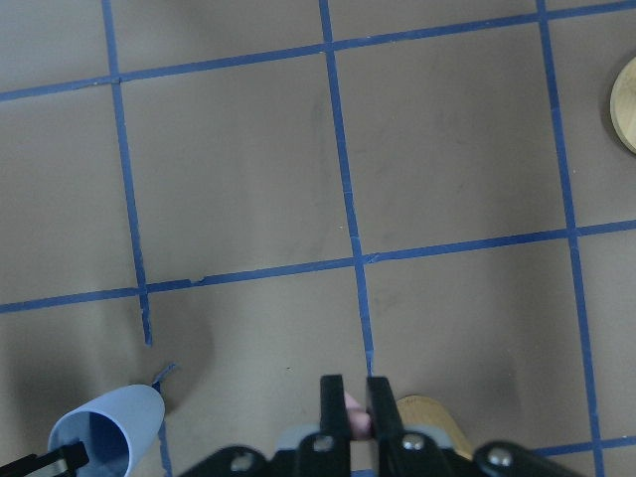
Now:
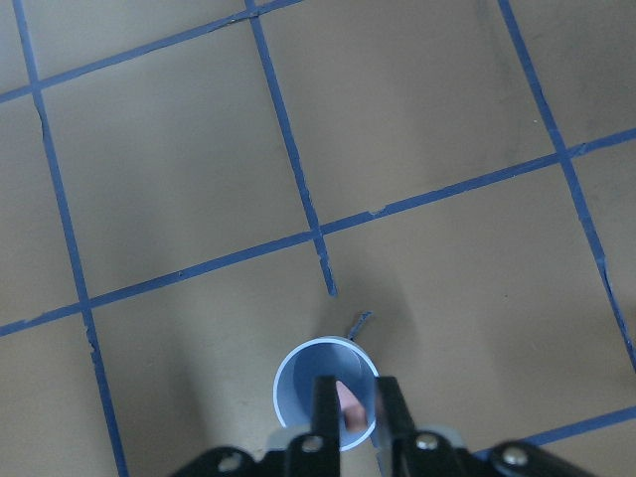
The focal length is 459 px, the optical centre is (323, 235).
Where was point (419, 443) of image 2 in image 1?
on the gripper
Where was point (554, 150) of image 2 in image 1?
[351, 254]
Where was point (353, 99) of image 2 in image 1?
[192, 178]
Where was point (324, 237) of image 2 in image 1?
[148, 294]
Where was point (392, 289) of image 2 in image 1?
[197, 348]
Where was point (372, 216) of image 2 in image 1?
[191, 283]
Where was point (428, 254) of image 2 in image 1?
[232, 324]
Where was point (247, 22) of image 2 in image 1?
[109, 87]
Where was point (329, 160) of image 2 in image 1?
[162, 229]
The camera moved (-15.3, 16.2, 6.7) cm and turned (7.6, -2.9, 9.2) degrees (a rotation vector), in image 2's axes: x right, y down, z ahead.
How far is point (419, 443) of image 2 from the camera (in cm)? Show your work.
Match in image 1: it moves with the camera, so can't triangulate
Depth: about 11.2 cm
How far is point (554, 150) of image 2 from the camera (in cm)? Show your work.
Match in image 1: (351, 254)
Lens distortion: small
With the camera's turn undone = (351, 254) rotated by (-7.6, 2.9, -9.2) degrees = (383, 309)
Disparity in x = 383 - 554 = -171 px
Pixels from centre = 383 - 323 = 60 px
Depth = (focal length * move right - pixels from centre * move ahead) / disparity = (459 * (-15.3) - 60 * 6.7) / (-171) = (-7022.7 - 402) / (-171) = -7424.7 / (-171) = 43.4 cm
